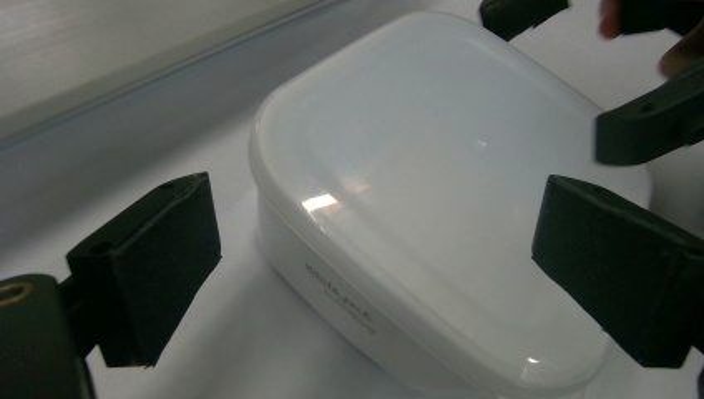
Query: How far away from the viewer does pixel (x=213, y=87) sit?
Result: About 184 mm from the camera.
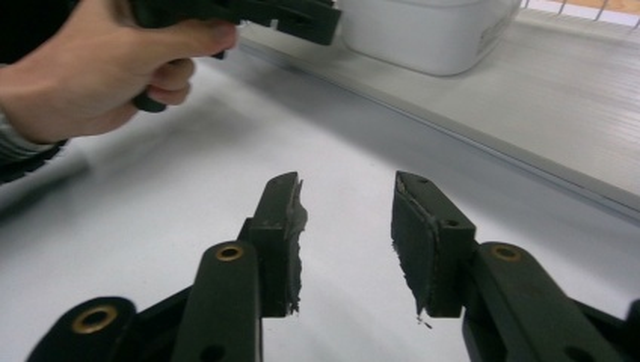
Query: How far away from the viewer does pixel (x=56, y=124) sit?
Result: About 212 mm from the camera.
